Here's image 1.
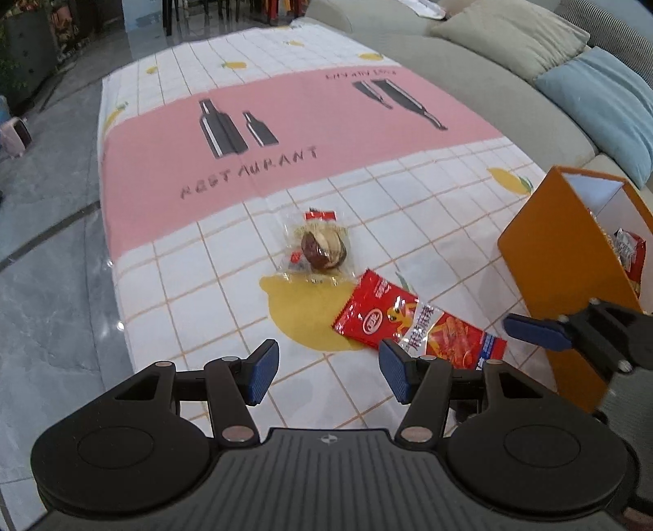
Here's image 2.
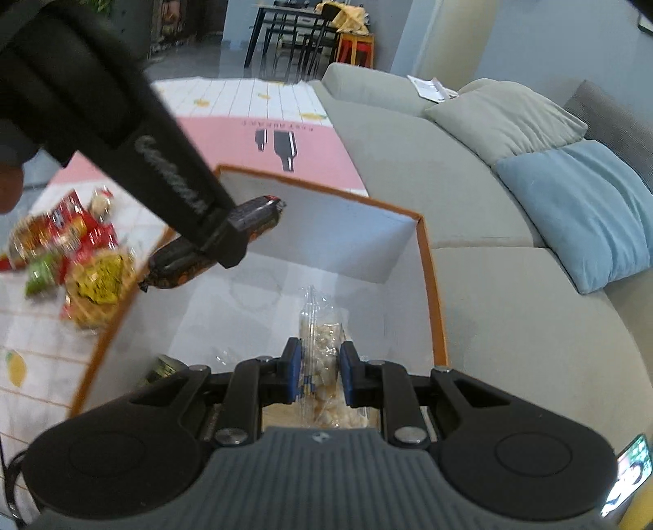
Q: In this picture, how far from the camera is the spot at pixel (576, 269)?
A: Maybe 45.8 centimetres.
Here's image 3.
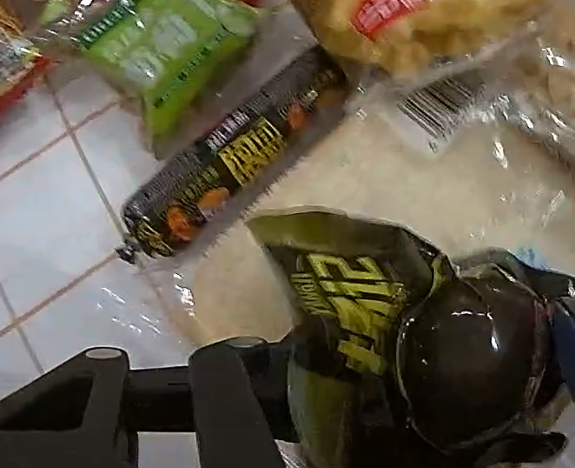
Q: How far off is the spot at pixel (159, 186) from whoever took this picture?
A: I'd estimate 19.3 centimetres.
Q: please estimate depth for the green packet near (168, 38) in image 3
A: It's 19.4 centimetres away.
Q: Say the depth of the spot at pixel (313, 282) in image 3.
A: Looks like 13.0 centimetres.
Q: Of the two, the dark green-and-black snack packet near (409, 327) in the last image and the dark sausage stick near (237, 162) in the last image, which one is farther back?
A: That's the dark sausage stick.
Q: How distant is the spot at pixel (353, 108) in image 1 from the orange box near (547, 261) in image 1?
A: Estimated: 33.8 centimetres.
